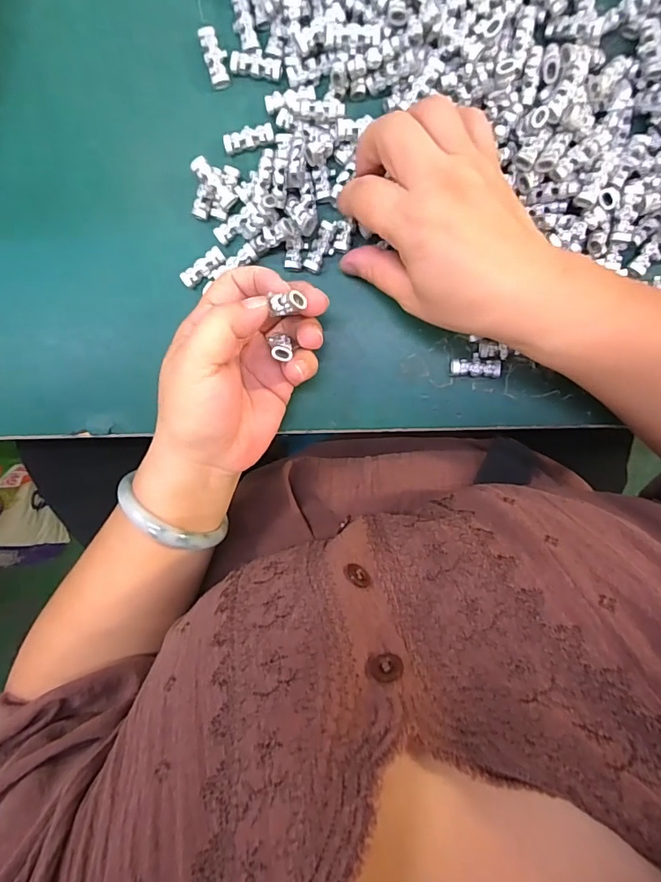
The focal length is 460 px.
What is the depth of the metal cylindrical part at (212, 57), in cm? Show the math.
Opposite edges: (207, 25), (223, 88)
Physical span ≈ 3.8 cm
Span in pixels = √((223 - 207)² + (88 - 25)²) = 65 px
Depth = focal length · physical span / span in pixels = 460 · 3.8 / 65 = 26.9 cm
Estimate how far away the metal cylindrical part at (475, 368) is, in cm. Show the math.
Opposite edges: (449, 367), (501, 369)
Physical span ≈ 3.3 cm
Span in pixels = √((501 - 449)² + (369 - 367)²) = 52 px
Depth = focal length · physical span / span in pixels = 460 · 3.3 / 52 = 29.2 cm
